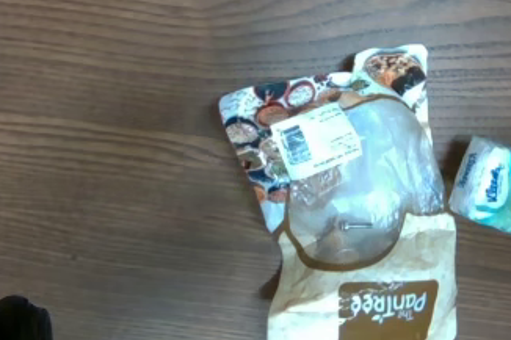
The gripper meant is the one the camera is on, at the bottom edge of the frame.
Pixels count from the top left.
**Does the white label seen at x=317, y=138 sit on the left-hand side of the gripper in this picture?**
Nope

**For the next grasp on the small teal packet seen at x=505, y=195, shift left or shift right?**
Hmm, right.

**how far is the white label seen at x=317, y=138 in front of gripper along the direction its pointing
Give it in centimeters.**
Looks like 21.6 centimeters.

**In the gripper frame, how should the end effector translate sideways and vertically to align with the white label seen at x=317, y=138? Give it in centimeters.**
The alignment correction needed for the white label seen at x=317, y=138 in the gripper frame is 1.9 centimeters to the right and 6.2 centimeters down.

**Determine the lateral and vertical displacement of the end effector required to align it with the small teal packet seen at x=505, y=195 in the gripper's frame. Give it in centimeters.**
Shift 14.3 centimeters to the right and 10.1 centimeters down.

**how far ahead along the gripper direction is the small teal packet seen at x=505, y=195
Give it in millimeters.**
214 millimeters along the approach axis.

